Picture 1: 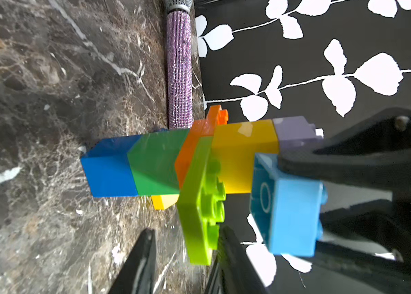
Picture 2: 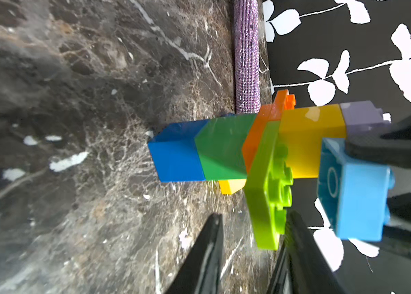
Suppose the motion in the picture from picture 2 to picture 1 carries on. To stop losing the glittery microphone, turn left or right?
left

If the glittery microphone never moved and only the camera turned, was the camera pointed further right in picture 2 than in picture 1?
no

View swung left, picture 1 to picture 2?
yes

